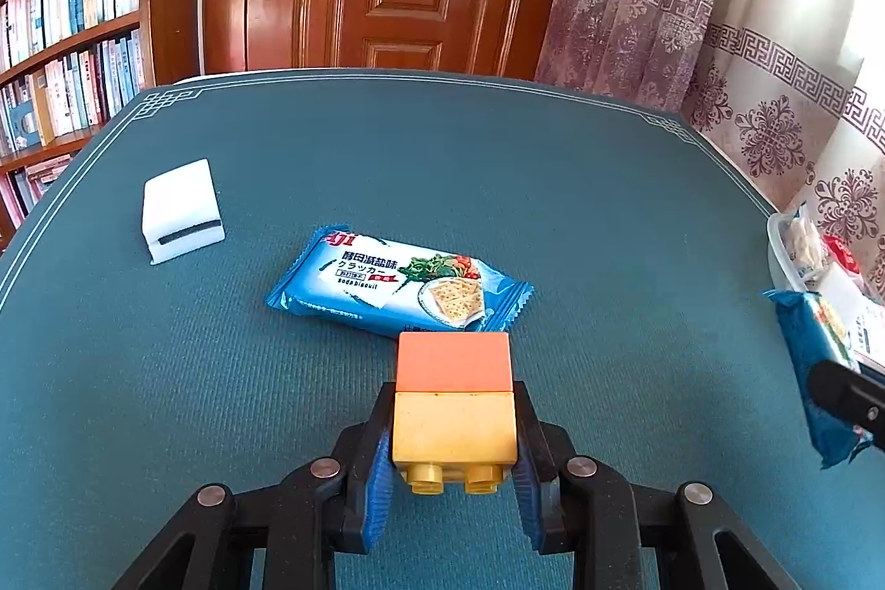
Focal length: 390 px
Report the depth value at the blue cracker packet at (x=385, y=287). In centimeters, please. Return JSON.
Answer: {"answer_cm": 15.8}
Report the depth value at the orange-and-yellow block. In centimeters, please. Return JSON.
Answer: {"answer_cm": 9.4}
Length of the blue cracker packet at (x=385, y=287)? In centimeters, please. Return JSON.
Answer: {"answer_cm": 10.0}
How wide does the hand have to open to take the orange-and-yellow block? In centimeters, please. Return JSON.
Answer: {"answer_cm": 3.1}
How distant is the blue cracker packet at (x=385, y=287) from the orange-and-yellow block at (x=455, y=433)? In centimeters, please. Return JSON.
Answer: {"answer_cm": 8.0}
